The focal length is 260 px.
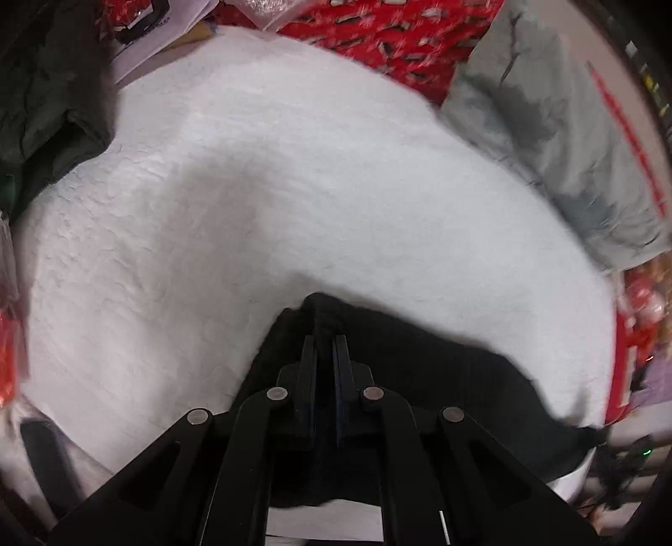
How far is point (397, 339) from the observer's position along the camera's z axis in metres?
0.15

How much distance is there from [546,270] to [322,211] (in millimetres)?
309

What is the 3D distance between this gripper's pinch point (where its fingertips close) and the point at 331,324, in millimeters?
12

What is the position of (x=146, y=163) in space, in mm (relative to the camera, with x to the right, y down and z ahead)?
(-140, -89, 155)

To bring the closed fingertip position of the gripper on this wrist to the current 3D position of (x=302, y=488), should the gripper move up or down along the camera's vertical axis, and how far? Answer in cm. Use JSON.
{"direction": "down", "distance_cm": 6.7}

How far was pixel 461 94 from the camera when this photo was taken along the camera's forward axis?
0.884ft

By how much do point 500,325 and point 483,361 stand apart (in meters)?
0.05

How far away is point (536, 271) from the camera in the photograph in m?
0.24

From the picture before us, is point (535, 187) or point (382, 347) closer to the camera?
point (382, 347)

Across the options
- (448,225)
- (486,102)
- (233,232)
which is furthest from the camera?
(486,102)

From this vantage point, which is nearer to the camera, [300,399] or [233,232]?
[300,399]

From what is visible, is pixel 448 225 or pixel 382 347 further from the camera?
pixel 448 225

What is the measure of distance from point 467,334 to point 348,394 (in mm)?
149

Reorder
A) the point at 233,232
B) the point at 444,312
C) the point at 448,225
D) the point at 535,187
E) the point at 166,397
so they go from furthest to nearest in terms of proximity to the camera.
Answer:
the point at 535,187
the point at 448,225
the point at 444,312
the point at 233,232
the point at 166,397

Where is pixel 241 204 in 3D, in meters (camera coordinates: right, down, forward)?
(-0.055, -0.048, 0.164)

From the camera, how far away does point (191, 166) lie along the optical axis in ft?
0.54

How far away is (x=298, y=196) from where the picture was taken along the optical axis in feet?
0.58

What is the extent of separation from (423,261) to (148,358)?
0.20m

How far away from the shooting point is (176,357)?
12.4 cm

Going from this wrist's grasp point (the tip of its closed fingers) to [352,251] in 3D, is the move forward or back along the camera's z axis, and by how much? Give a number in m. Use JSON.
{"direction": "forward", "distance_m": 0.043}

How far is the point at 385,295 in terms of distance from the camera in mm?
170

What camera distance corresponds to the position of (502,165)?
31.0cm

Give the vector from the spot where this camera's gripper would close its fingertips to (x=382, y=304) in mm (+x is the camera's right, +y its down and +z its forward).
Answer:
(39, -16, 36)

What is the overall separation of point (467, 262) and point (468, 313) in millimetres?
46

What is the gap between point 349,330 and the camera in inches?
5.57

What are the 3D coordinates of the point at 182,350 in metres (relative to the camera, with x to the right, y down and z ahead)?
(-0.079, 0.041, 0.126)

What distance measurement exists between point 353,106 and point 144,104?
22.8 cm
